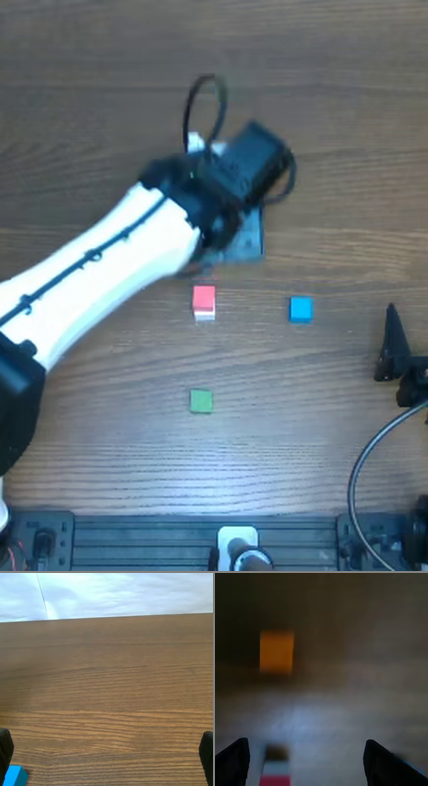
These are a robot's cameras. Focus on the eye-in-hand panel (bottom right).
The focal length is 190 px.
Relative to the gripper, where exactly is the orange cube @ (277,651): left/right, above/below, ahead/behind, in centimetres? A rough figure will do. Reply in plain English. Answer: To get to the orange cube @ (277,651): 3 cm left, 3 cm up and 7 cm forward.
